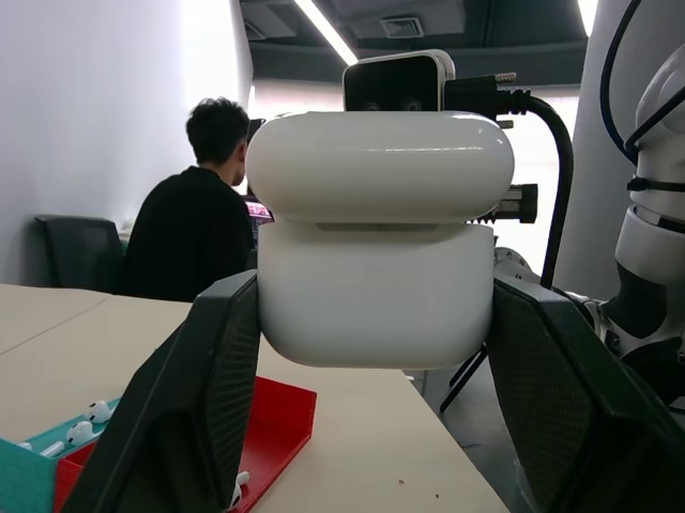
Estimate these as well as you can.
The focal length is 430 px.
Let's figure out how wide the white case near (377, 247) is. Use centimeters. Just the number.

4.9

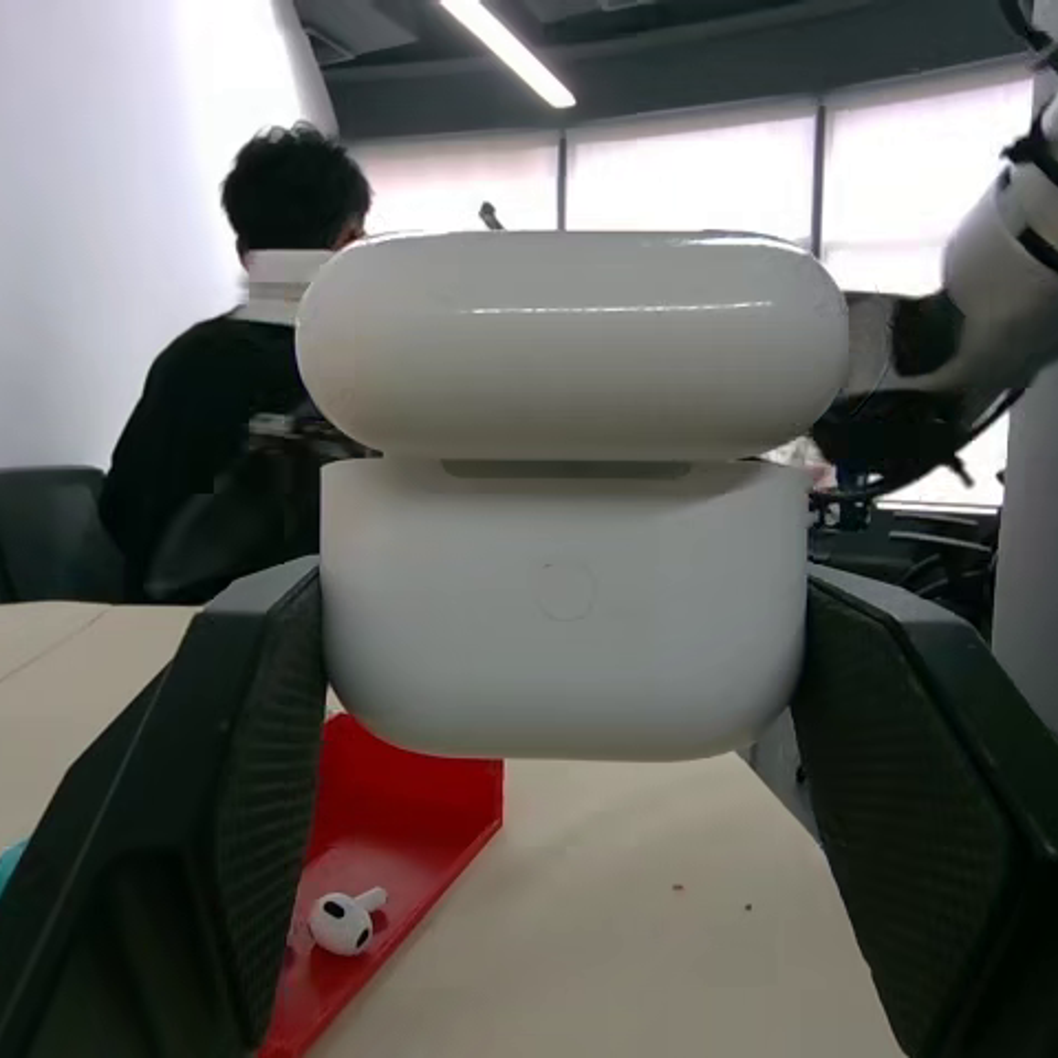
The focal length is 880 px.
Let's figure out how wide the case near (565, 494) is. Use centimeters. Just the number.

5.0

